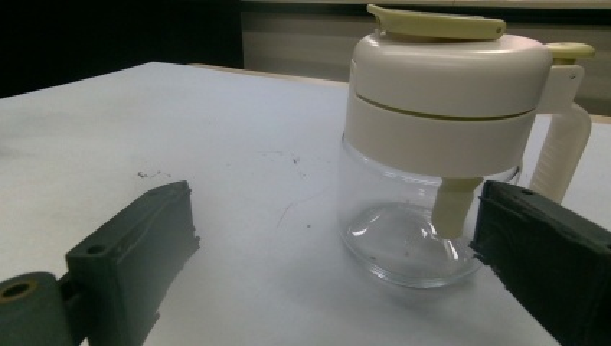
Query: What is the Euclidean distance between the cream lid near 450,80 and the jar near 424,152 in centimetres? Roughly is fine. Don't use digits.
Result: three centimetres
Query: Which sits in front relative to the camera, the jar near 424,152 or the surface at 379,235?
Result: the jar near 424,152
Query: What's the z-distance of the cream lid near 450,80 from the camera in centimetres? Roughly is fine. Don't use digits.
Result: eleven centimetres
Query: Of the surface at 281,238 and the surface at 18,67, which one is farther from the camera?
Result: the surface at 18,67
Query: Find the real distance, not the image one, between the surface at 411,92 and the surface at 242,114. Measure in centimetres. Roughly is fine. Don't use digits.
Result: twenty-nine centimetres
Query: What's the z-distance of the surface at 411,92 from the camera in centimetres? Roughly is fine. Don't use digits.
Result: eleven centimetres
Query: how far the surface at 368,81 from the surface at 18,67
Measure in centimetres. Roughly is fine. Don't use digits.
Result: one hundred one centimetres
